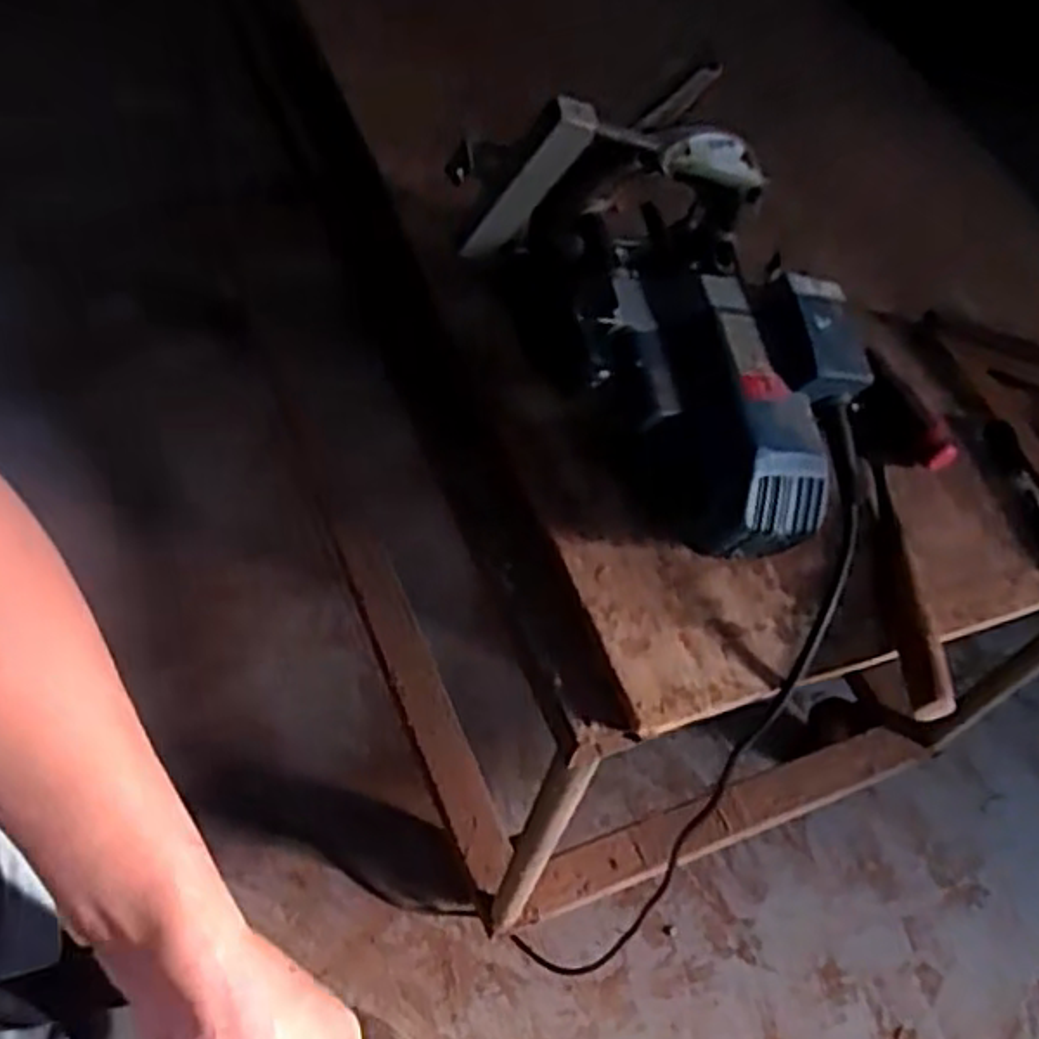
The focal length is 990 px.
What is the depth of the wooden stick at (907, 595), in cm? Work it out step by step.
Opposite edges: (870, 466), (942, 720)
True size ≈ 18.5 cm
Size in pixels = √((942 - 870)² + (720 - 466)²) = 264 px
Depth = focal length · true size / size in pixels = 990 · 18.5 / 264 = 69.4 cm
